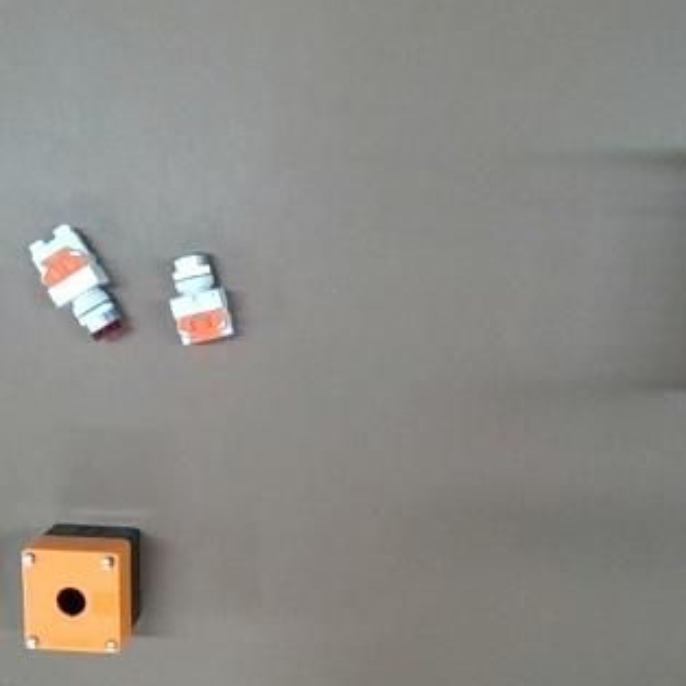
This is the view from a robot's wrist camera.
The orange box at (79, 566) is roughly 8.3 centimetres across.
